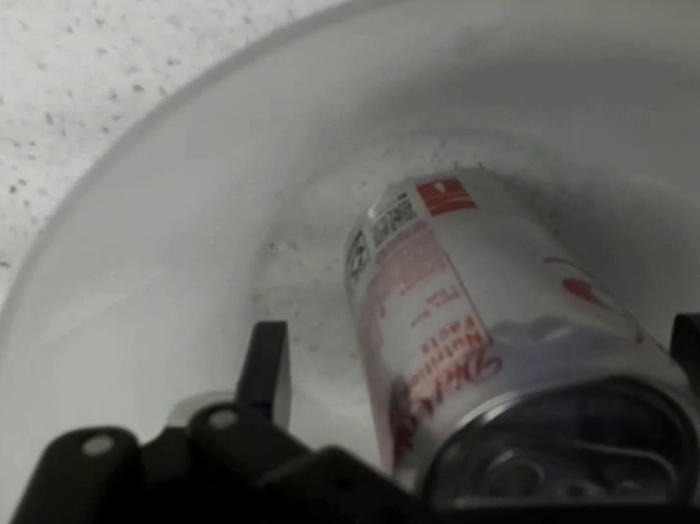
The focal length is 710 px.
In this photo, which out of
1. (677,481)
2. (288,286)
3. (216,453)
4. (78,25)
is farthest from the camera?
(288,286)

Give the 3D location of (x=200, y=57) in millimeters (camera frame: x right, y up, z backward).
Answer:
(-39, 54, -185)

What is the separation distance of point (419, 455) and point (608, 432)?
0.106 ft

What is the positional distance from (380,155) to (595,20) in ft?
0.29

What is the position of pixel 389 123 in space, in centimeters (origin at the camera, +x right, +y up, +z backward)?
(1.1, 3.7, -18.9)

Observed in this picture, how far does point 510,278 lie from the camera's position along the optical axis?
0.14 meters

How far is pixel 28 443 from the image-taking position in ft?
0.42

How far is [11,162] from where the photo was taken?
0.19m

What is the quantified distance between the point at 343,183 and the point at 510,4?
0.10 meters

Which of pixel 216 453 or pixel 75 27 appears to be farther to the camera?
pixel 75 27

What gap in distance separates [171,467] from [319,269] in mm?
108

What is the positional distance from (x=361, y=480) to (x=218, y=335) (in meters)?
0.12

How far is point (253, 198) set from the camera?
19.4 centimetres

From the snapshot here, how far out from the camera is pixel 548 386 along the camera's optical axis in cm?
11.3

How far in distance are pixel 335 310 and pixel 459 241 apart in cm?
7.5

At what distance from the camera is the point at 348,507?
0.279 ft

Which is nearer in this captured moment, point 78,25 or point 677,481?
point 677,481

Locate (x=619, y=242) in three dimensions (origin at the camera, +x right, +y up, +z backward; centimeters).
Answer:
(8.2, 0.6, -21.5)

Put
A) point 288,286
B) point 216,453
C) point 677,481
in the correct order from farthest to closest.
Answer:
point 288,286 → point 677,481 → point 216,453

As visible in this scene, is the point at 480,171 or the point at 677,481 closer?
the point at 677,481

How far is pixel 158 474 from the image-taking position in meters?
0.11

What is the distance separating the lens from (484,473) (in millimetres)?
119

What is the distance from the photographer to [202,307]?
194 mm
